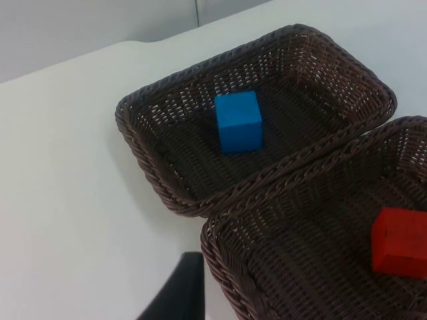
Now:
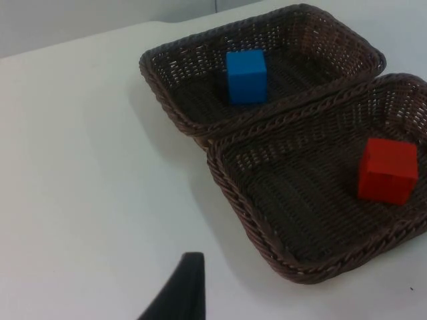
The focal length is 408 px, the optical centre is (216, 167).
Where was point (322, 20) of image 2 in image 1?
[320, 44]
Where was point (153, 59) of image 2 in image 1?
[131, 107]
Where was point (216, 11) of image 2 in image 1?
[198, 21]
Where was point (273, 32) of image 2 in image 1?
[265, 59]
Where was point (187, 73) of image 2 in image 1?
[171, 116]
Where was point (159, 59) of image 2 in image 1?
[138, 106]
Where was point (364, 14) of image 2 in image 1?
[364, 21]
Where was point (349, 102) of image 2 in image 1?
[358, 155]
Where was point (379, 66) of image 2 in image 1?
[389, 108]
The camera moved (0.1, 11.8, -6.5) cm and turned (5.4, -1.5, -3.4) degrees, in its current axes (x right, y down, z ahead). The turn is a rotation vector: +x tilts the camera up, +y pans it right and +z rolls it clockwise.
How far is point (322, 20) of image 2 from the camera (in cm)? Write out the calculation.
In image 1: (320, 44)
Lens distortion: small
Corrected for the turn = (320, 44) rotated by (-5.4, 1.5, 3.4) degrees = (335, 91)
Shift in y = 91 - 20 = 71 px
Pixels from centre = 91 - 167 = -76 px
Depth = (focal length * move down - pixels from centre * move ahead) / shift = (408 * 11.8 - (-76) * (-6.5)) / 71 = (4814.4 - 494) / 71 = 4320.4 / 71 = 60.9 cm
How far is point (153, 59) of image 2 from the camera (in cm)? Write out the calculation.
In image 1: (131, 107)
Lens distortion: small
Corrected for the turn = (131, 107) rotated by (-5.4, 1.5, 3.4) degrees = (145, 142)
Shift in y = 142 - 59 = 83 px
Pixels from centre = 142 - 167 = -25 px
Depth = (focal length * move down - pixels from centre * move ahead) / shift = (408 * 11.8 - (-25) * (-6.5)) / 83 = (4814.4 - 162.5) / 83 = 4651.9 / 83 = 56.0 cm
